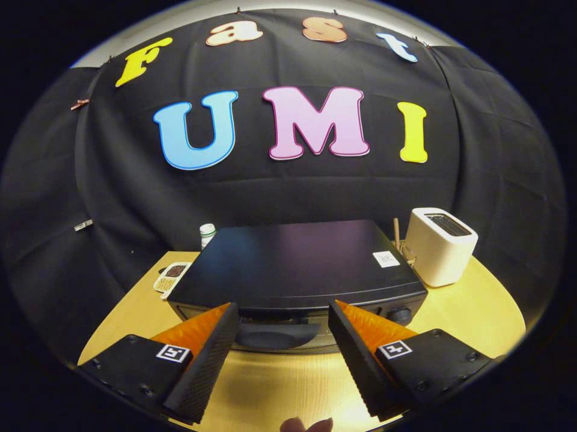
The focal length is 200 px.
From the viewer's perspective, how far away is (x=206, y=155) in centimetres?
64.5

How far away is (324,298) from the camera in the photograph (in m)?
0.190

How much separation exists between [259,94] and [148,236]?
31.43 inches

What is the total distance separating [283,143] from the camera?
64.4 cm

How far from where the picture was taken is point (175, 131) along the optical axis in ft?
1.944

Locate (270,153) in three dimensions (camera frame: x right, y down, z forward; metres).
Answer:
(-0.061, -0.250, 0.658)

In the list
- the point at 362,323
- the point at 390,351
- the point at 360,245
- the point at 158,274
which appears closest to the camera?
the point at 390,351

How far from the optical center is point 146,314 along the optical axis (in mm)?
342

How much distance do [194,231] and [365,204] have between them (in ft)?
2.330

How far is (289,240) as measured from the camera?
319 mm

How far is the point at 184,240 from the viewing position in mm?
752

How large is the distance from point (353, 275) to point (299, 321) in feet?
0.300

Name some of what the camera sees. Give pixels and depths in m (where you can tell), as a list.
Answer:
- small white label (386,258): 0.243 m
- wooden table (472,312)
- toaster oven (296,270): 0.243 m
- white slot toaster (439,246): 0.359 m
- knob (401,314): 0.179 m
- small white bottle (207,233)

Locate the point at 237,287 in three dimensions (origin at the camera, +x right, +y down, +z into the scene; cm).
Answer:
(-6.1, 9.9, 21.7)

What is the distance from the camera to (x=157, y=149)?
61.2cm

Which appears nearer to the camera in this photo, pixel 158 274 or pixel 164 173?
pixel 158 274

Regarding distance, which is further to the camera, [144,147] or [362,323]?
[144,147]

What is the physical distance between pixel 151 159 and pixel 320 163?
664mm
